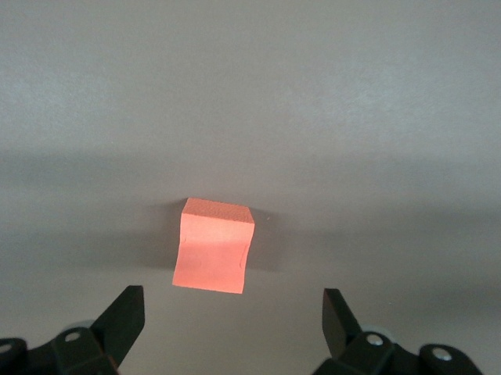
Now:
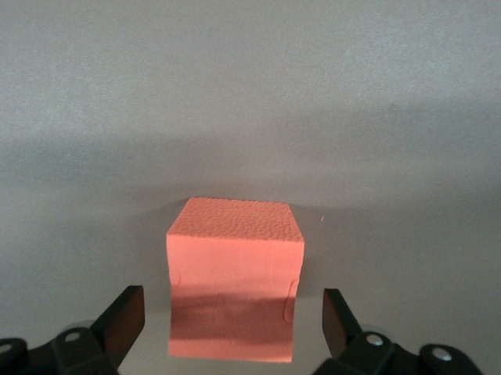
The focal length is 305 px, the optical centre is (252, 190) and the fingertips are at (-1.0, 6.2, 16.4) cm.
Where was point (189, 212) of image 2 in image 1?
[191, 205]
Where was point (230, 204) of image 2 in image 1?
[213, 203]
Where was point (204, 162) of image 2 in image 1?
[199, 177]
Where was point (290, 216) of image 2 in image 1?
[249, 212]
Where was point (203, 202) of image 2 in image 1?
[197, 201]
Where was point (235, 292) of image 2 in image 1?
[214, 248]
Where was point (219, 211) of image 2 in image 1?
[208, 206]
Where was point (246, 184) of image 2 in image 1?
[224, 193]
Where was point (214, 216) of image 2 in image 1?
[205, 208]
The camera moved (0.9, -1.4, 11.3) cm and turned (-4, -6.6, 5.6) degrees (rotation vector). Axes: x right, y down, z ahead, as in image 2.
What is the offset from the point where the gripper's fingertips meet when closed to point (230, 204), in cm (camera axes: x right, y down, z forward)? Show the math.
Same point in image 1: (213, 203)
Lens distortion: small
Corrected for the turn = (213, 203) rotated by (4, 6.6, -5.6) degrees = (249, 184)
Disparity in y = 184 - 204 = -20 px
Pixels from centre = 184 - 190 = -6 px
Depth = (focal length * move down - pixels from centre * move ahead) / disparity = (305 * (-1.4) - (-6) * 11.3) / (-20) = (-427 - (-67.8)) / (-20) = -359.2 / (-20) = 18.0 cm
Right of the camera = (x - centre x) * depth / focal length = (230 - 252) * 18.0 / 305 = -1.3 cm
Down from the camera = (y - centre y) * depth / focal length = (204 - 190) * 18.0 / 305 = 0.8 cm
From the fingertips = (right, down, depth) - fingertips = (-1.3, 0.8, 18.0) - (-1.0, 6.2, 16.4) = (-0.3, -5.4, 1.6) cm
If I closed now, would that point be between the fingertips? no
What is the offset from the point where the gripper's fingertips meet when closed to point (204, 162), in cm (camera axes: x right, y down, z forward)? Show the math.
Same point in image 1: (199, 177)
Lens distortion: small
Corrected for the turn = (199, 177) rotated by (4, 6.6, -5.6) degrees = (232, 159)
Disparity in x = 232 - 204 = 28 px
Pixels from centre = 232 - 252 = -20 px
Depth = (focal length * move right - pixels from centre * move ahead) / disparity = (305 * 0.9 - (-20) * 11.3) / 28 = (274.5 - (-226)) / 28 = 500.5 / 28 = 17.9 cm
Right of the camera = (x - centre x) * depth / focal length = (204 - 252) * 17.9 / 305 = -2.8 cm
Down from the camera = (y - centre y) * depth / focal length = (162 - 190) * 17.9 / 305 = -1.6 cm
From the fingertips = (right, down, depth) - fingertips = (-2.8, -1.6, 17.9) - (-1.0, 6.2, 16.4) = (-1.8, -7.8, 1.5) cm
If I closed now, would that point be between the fingertips? no
